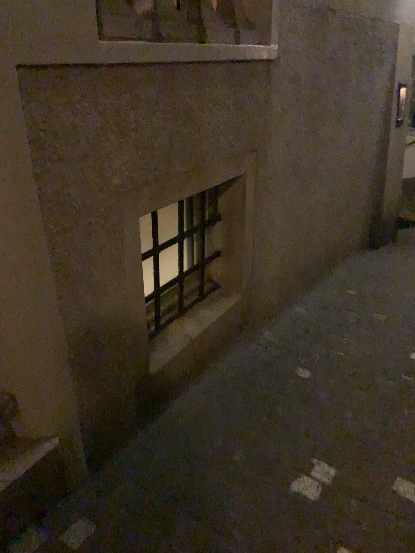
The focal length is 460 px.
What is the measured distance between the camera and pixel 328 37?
112 inches

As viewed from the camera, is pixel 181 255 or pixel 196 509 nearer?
pixel 196 509

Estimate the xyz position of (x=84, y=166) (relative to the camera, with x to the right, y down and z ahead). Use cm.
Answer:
(-36, -31, 135)

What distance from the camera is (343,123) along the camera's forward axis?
3.56 m

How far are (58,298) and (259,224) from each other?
1440mm

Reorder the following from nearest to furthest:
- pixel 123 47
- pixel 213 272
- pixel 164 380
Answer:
pixel 123 47, pixel 164 380, pixel 213 272

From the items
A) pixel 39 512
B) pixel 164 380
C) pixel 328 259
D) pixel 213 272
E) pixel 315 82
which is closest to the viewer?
pixel 39 512

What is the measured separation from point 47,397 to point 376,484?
1287mm

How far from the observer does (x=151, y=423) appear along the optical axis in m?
1.99

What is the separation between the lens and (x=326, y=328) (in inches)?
121

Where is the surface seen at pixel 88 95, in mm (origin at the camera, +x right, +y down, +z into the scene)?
(-335, -498, 1302)

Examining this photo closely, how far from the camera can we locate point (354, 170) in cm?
416

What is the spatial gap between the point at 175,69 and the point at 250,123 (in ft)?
2.15

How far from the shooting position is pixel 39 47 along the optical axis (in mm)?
1117

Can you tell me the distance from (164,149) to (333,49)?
75.8 inches

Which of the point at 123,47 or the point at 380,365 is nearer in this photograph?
the point at 123,47

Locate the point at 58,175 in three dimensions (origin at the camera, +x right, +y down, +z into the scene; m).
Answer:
(-0.41, -0.26, 1.27)

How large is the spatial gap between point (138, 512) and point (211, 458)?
1.24 feet

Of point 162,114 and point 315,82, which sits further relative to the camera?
point 315,82

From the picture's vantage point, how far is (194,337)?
87.1 inches

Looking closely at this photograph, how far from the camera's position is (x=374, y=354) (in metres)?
2.79

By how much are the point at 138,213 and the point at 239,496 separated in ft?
3.54

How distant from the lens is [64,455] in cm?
155
